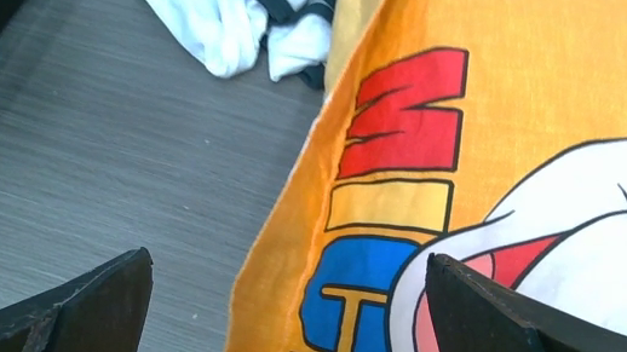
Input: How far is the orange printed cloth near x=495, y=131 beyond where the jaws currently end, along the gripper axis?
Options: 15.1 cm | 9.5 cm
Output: 9.5 cm
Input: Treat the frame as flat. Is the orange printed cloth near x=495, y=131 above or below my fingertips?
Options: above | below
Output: above
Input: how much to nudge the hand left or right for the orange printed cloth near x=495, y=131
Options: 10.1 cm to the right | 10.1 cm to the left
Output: 10.1 cm to the right
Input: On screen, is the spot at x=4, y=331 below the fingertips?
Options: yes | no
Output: yes
